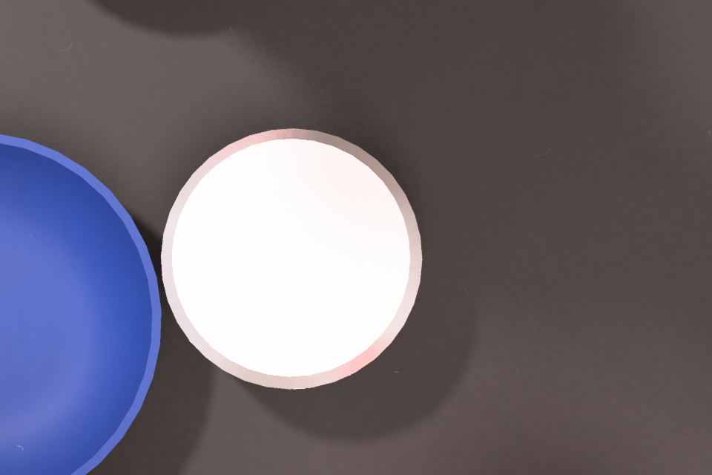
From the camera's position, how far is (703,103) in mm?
576

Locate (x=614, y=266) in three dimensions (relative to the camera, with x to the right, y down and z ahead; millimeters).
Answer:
(89, 10, 571)

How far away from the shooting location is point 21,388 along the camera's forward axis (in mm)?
564

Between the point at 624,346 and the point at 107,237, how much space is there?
18.0 centimetres

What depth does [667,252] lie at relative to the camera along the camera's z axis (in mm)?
572

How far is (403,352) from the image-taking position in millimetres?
569

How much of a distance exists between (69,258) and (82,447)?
0.214 ft

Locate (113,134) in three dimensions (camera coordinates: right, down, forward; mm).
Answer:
(-84, -36, 576)

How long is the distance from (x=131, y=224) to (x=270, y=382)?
0.070 metres

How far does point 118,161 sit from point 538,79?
0.486 feet

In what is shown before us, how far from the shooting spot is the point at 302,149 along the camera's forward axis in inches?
21.25

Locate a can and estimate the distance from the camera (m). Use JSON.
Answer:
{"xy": [291, 259], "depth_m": 0.537}

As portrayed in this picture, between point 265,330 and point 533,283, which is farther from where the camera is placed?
point 533,283

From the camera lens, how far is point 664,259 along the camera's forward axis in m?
0.571

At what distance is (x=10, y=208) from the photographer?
56.7 centimetres

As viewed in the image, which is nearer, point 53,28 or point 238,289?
point 238,289

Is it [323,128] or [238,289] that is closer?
[238,289]

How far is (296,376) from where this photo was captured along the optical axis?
0.533 m
